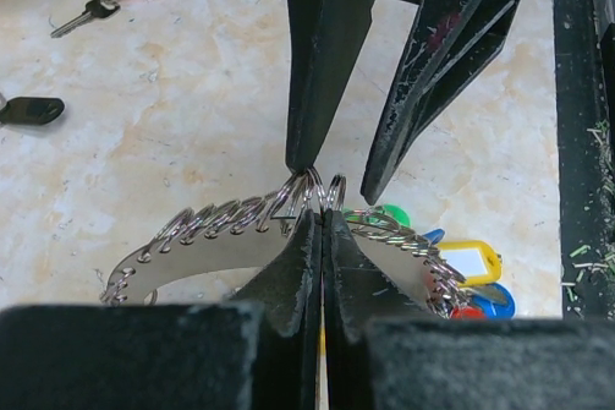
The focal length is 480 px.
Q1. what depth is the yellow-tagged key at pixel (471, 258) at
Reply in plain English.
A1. The yellow-tagged key at pixel (471, 258) sits about 24.3 cm away.

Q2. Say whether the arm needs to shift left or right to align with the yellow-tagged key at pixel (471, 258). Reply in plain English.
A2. The yellow-tagged key at pixel (471, 258)? right.

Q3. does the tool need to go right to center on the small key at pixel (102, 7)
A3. No

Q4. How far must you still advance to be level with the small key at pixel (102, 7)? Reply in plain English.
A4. Close to 23.3 cm.

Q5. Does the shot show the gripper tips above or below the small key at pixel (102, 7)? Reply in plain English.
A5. The gripper tips appear below the small key at pixel (102, 7) in the shot.

